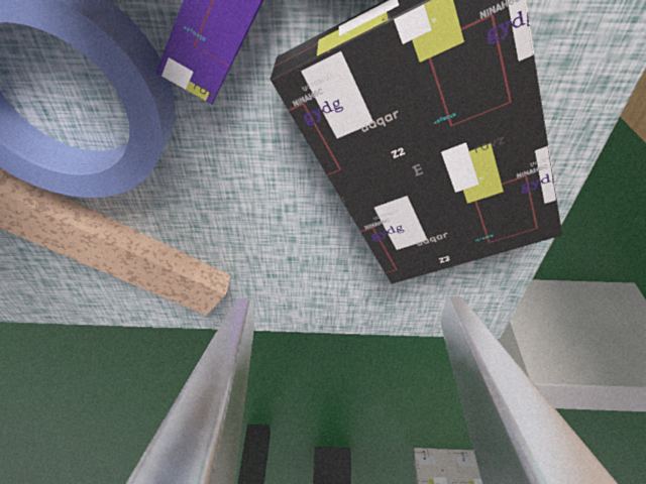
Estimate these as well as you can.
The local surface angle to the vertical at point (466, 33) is 90°.
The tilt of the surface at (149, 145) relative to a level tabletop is 0°.
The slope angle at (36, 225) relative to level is 0°.
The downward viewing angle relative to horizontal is 46°.
